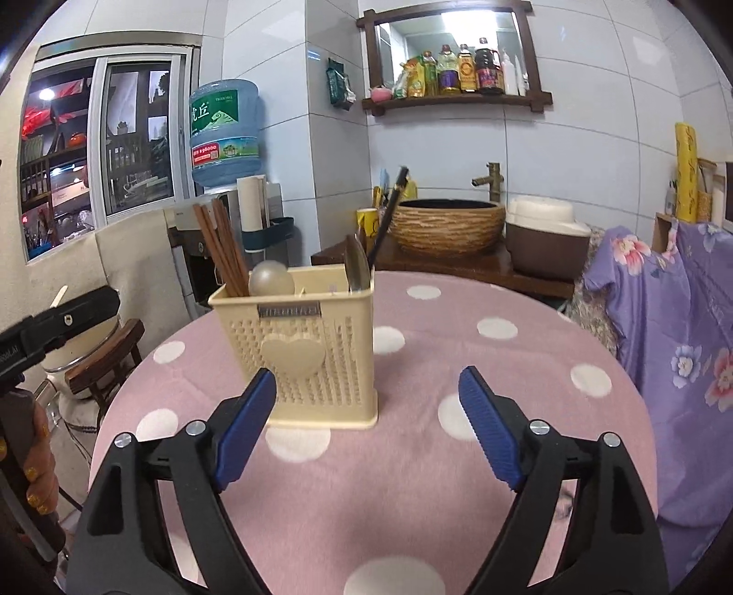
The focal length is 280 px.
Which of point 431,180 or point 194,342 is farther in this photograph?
point 431,180

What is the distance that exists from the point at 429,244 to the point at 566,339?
1.537 ft

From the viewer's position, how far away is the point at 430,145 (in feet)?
3.30

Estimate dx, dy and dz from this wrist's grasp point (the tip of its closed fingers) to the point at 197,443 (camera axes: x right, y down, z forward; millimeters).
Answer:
(-50, 6, -67)

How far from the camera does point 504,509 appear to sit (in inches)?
6.39

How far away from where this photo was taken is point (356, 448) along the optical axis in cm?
24.6

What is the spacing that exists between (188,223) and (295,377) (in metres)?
0.85

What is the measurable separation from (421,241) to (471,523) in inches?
27.33

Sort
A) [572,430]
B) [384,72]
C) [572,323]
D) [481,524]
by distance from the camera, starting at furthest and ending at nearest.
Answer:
[384,72], [572,323], [572,430], [481,524]

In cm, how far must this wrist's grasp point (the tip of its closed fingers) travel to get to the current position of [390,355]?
26.3

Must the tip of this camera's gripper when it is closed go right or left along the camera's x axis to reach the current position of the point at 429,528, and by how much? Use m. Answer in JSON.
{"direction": "right", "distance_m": 0.047}

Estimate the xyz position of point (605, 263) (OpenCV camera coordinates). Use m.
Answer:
(0.572, -0.078, 0.493)

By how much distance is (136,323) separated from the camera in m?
0.48

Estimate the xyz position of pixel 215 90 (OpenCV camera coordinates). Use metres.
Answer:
(-0.492, -0.664, 0.629)

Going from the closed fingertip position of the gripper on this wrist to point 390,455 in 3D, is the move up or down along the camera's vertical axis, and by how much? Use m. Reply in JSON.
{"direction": "down", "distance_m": 0.114}

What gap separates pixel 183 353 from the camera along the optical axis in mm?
406

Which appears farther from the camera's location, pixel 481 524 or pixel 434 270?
pixel 434 270

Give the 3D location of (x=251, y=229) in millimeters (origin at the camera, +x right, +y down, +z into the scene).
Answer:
(-348, -199, 780)

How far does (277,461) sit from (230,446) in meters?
0.21

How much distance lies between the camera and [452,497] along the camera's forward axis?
18.5 cm

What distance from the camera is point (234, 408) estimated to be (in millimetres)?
80

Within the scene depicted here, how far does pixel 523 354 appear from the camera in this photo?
353 millimetres

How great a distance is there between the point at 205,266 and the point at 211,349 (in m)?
0.66

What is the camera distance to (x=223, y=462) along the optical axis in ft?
0.20

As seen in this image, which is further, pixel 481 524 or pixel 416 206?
pixel 416 206

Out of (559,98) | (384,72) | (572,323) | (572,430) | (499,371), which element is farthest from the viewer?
(384,72)

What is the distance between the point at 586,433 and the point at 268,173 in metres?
1.12
